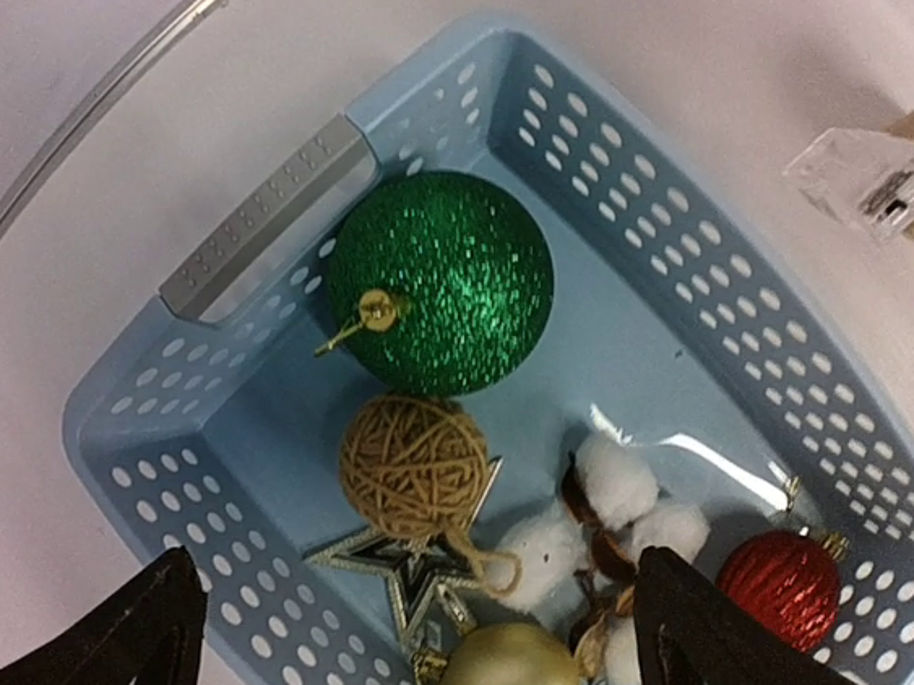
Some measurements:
If a plan requires the red ball at column 783, row 577 to be right of the gripper in the camera view, is that requirement met?
(a) yes
(b) no
Answer: (a)
If a robot told to pick up whichever of the red ball at column 783, row 577 or the gold ball at column 505, row 659 is on the left grabbed the wrong one, which did it grab?
(a) the red ball
(b) the gold ball
Answer: (a)
